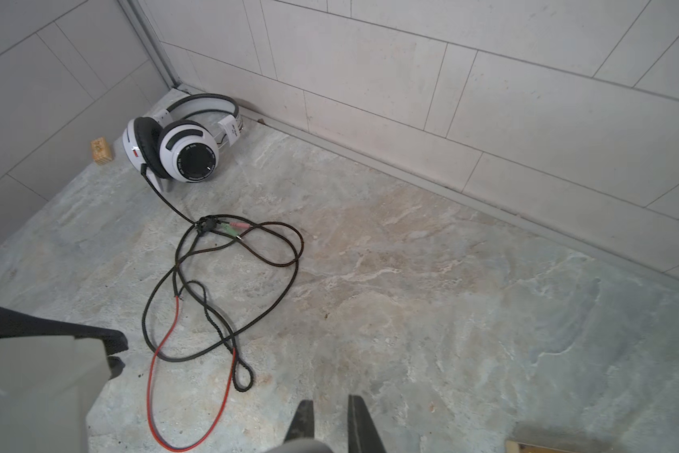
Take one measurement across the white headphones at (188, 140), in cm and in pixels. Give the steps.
Physical span ≈ 19.9 cm
Endpoints: (133, 164), (239, 120)
Span in the image = √((239 - 133)² + (164 - 120)²) = 115 px
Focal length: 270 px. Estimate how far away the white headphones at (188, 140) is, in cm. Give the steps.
Distance = focal length × physical span / span in the image = 270 × 19.9 / 115 = 46.7 cm
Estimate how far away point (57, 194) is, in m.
0.594
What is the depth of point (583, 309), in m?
0.384
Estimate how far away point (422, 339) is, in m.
0.383
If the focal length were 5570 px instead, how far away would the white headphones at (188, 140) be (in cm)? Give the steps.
Distance = focal length × physical span / span in the image = 5570 × 19.9 / 115 = 963.9 cm
